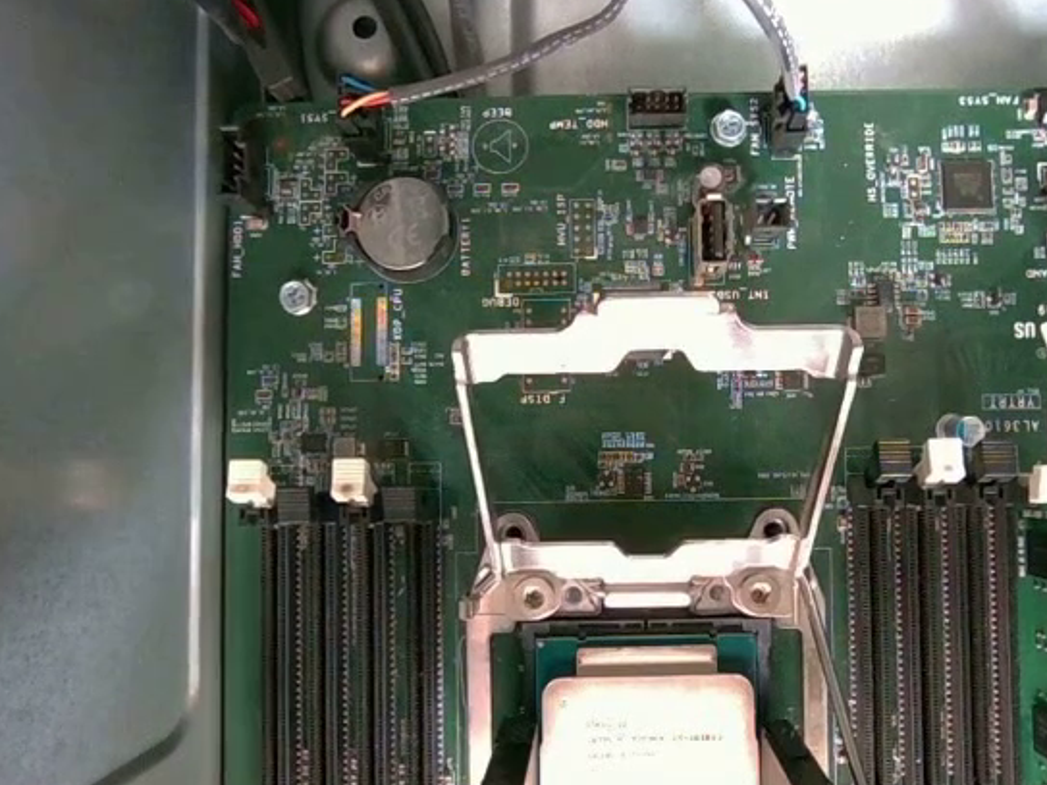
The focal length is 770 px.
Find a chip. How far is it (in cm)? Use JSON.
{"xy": [968, 182], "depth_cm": 16.6}
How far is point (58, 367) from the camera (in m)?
0.12
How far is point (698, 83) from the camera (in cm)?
18.2
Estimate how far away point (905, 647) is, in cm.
15.8
